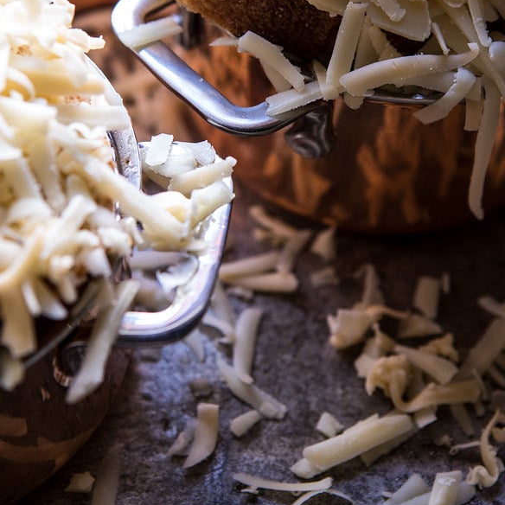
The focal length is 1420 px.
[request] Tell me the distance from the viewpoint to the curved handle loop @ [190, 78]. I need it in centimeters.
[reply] Approximately 34.3 centimeters.
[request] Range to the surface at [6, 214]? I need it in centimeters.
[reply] Approximately 28.6 centimeters.
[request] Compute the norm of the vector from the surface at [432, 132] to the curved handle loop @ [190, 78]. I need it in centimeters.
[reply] Approximately 6.3 centimeters.
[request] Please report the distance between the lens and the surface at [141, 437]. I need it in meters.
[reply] Approximately 0.352 meters.
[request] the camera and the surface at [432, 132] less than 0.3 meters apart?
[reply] No.
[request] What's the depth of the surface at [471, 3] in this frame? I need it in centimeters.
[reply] Approximately 33.2 centimeters.
